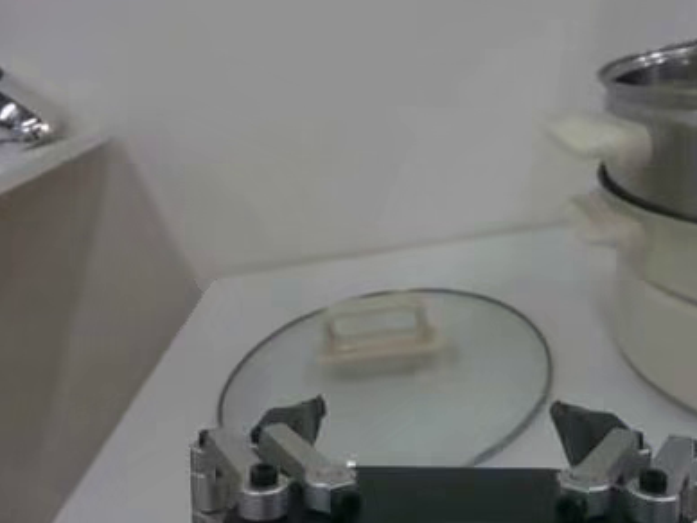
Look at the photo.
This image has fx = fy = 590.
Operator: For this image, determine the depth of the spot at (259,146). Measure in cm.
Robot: 70.6cm
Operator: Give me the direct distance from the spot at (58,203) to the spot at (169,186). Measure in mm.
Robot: 139mm
